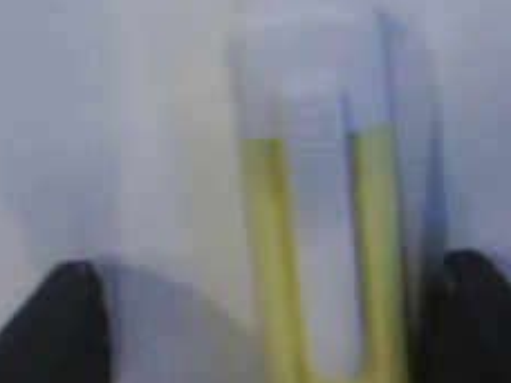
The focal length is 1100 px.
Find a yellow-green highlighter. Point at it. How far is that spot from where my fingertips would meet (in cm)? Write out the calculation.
Where the fingertips would meet: pixel (257, 292), depth ≈ 12.1 cm
Yellow-green highlighter: pixel (312, 68), depth ≈ 10.7 cm
Forward = object depth - fingertip depth = 10.7 - 12.1 = -1.4 cm
Right of the fingertips ≈ 0.6 cm
Down from the fingertips ≈ -2.5 cm
Distance = sqrt(forward^2 + right^2 + down^2) = sqrt((-1.4)^2 + 0.6^2 + (-2.5)^2) = 2.9 cm
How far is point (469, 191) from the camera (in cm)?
11.7
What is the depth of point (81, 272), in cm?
11.4
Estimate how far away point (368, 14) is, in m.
0.112
